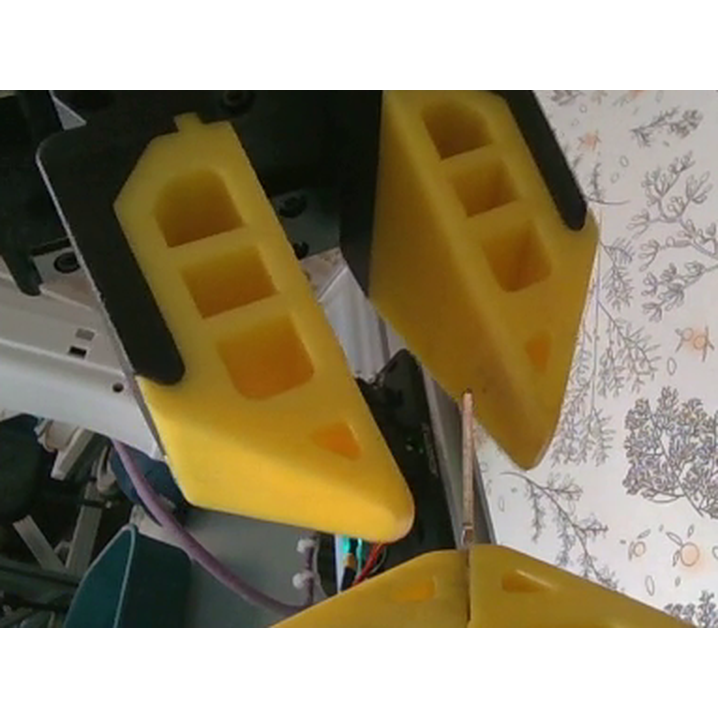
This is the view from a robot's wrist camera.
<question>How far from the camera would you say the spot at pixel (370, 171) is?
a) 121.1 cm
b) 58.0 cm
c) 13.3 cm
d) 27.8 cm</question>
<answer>c)</answer>
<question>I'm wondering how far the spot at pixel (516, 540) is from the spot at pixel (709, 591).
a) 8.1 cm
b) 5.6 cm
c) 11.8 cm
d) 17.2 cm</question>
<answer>c)</answer>
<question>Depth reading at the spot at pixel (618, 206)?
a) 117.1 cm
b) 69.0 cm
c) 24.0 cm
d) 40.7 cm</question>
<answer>d)</answer>
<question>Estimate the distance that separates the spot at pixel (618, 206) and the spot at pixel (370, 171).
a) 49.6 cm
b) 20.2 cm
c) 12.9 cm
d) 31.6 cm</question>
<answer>d)</answer>
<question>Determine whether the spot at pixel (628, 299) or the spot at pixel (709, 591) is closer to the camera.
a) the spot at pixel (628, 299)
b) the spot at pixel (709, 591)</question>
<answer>b)</answer>
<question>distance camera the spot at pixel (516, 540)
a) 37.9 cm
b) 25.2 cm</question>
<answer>a)</answer>
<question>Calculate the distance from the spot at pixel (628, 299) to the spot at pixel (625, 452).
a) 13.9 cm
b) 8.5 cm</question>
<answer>b)</answer>
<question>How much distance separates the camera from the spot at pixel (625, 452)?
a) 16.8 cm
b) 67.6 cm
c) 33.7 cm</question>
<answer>c)</answer>
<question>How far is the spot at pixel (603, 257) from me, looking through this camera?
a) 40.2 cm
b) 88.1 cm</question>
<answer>a)</answer>
